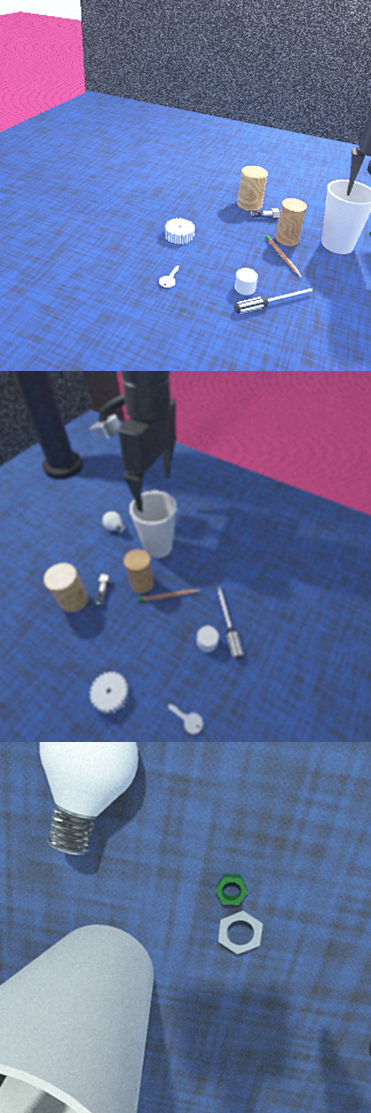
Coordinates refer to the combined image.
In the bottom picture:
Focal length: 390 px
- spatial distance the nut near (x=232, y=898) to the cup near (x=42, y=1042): 10.4 centimetres
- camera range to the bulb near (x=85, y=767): 13.2 centimetres
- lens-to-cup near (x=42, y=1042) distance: 10.5 centimetres
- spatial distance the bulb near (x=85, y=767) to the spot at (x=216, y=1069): 17.4 centimetres
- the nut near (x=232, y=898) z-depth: 17.8 centimetres
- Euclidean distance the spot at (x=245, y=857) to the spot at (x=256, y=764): 3.9 centimetres
